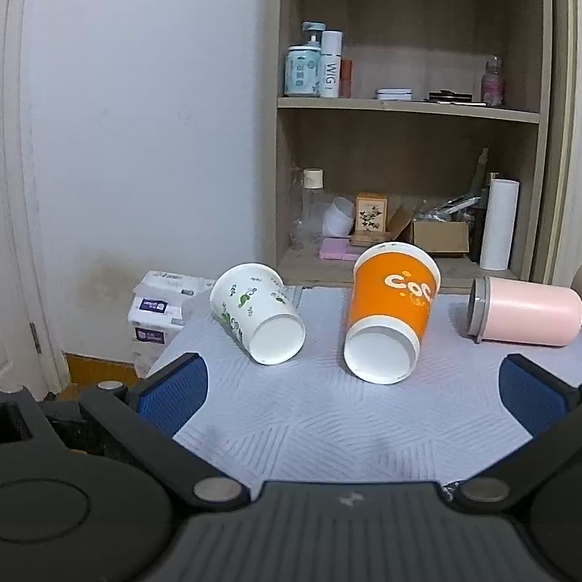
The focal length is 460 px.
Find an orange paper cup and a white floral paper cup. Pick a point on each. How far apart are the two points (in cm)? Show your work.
Orange paper cup: at (388, 319), depth ≈ 35.3 cm
White floral paper cup: at (259, 319), depth ≈ 36.9 cm
Difference in the image plane ≈ 10.5 cm
Depth difference = 36.9 − 35.3 = 1.6 cm
Distance = √(difference in the image plane² + depth difference²) = √(10.5² + 1.6²) = 10.6 cm
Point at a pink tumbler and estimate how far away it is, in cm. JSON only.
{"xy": [526, 312], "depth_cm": 41.5}
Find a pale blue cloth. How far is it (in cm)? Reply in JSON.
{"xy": [343, 424], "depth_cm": 31.5}
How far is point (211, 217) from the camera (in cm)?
116.7
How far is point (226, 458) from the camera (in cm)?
26.9
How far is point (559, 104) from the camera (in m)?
0.696
